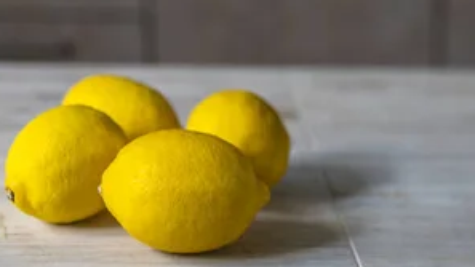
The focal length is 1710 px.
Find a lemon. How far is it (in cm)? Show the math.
Location: (183, 191)
Edge pixels: (101, 183), (267, 200)
Size in the image = sqrt((267 - 101)^2 + (200 - 183)^2) = 167 px
Real size ≈ 8.7 cm
Depth = focal length * real size / size in the image = 1710 * 8.7 / 167 = 89.1 cm
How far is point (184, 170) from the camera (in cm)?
89.0
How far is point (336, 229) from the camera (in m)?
0.929
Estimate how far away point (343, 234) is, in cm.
92.5
